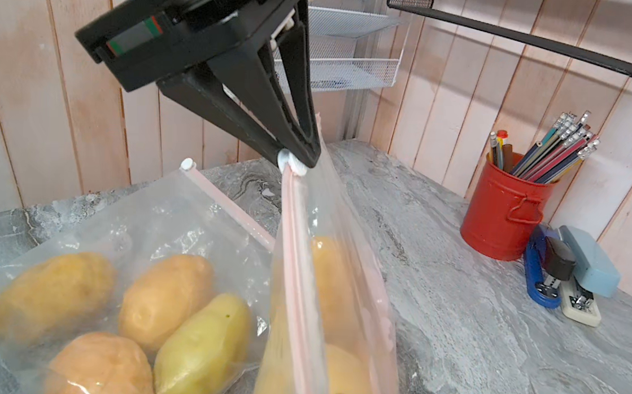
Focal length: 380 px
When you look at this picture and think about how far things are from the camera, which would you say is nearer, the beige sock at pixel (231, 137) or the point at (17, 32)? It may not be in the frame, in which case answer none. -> none
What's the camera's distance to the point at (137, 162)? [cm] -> Roughly 62 centimetres
